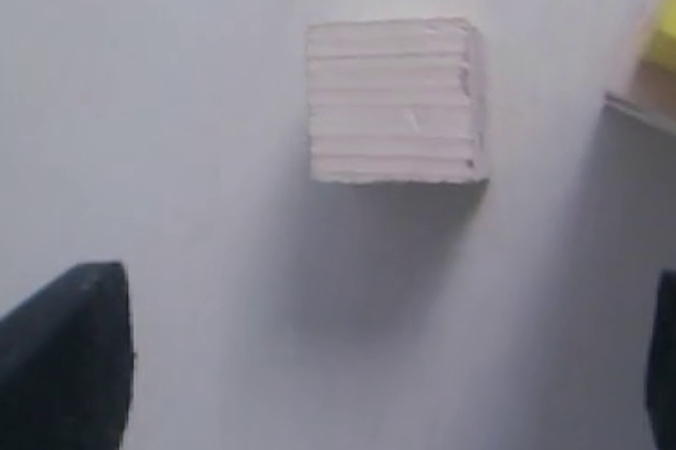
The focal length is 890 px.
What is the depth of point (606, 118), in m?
0.30
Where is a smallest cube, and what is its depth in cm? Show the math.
Location: (396, 89)
Opposite edges: (394, 20), (399, 180)
Apparent span = √((399 − 394)² + (180 − 20)²) = 160 px
Physical span ≈ 4.8 cm
Depth = focal length × physical span ÷ apparent span = 890 × 4.8 ÷ 160 = 26.7 cm
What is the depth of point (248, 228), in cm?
32.4
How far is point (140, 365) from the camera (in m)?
0.33
